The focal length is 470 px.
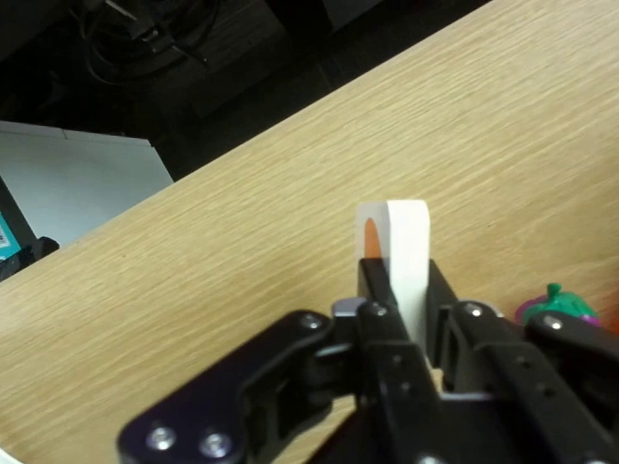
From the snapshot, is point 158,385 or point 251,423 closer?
point 251,423

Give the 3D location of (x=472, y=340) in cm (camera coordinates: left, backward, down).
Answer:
(-3.9, -11.3, 2.6)

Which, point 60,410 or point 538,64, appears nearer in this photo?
point 538,64

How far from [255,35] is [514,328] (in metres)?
1.08

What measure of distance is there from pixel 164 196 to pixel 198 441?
251mm

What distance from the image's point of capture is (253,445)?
96 millimetres

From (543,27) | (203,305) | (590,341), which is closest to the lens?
(590,341)

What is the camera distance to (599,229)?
0.893ft

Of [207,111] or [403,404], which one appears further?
[207,111]

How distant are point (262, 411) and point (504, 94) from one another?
241 millimetres

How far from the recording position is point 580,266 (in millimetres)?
277

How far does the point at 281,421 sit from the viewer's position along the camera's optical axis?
11.3cm

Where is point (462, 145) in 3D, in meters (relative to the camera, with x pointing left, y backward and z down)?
(-0.090, -0.278, -0.051)

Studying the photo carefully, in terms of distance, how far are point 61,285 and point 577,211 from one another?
1.115 feet

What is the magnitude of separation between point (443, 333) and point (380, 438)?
0.06 metres

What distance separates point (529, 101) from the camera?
10.59 inches

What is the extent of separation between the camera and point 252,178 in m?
0.30

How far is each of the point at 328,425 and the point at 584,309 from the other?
174 millimetres

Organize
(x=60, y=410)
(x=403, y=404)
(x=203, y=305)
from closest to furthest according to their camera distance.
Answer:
(x=403, y=404) < (x=203, y=305) < (x=60, y=410)

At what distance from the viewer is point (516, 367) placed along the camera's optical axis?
96mm

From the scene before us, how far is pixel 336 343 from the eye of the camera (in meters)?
0.12

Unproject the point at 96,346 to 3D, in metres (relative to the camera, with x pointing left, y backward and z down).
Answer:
(0.152, -0.339, 0.082)

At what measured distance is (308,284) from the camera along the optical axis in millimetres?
306
